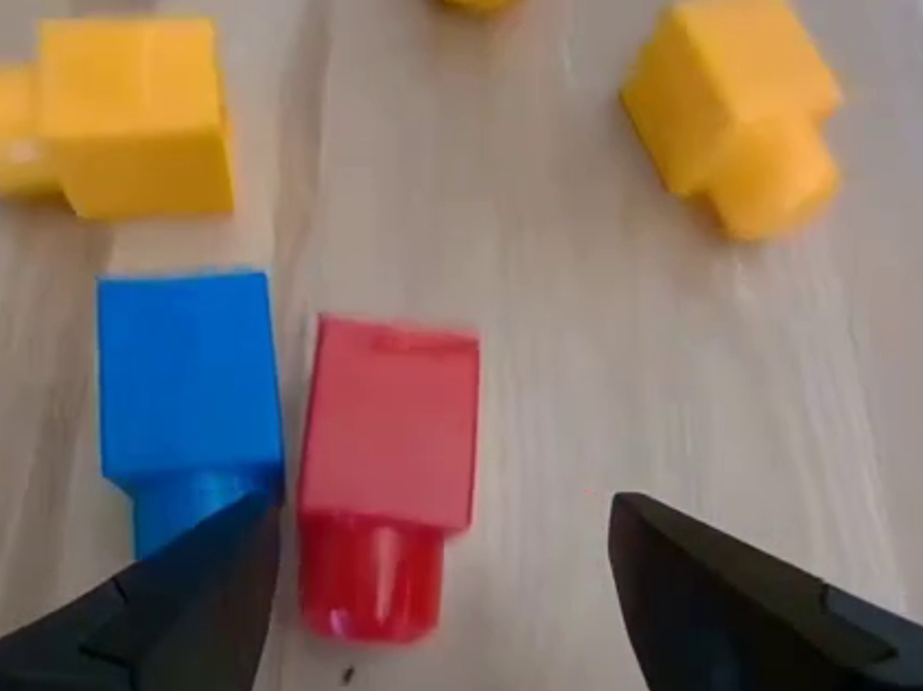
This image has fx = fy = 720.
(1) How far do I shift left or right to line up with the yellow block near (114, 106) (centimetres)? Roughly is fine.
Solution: Probably 6 centimetres to the left.
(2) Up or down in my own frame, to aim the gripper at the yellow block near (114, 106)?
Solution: It's up in the gripper's frame.
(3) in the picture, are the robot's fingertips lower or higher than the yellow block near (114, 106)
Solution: In the picture, the robot's fingertips appear lower than the yellow block near (114, 106).
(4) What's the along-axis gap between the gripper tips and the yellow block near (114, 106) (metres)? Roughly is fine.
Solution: It's 0.06 metres.
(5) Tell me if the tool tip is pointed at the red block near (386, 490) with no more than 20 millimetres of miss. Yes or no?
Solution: Yes
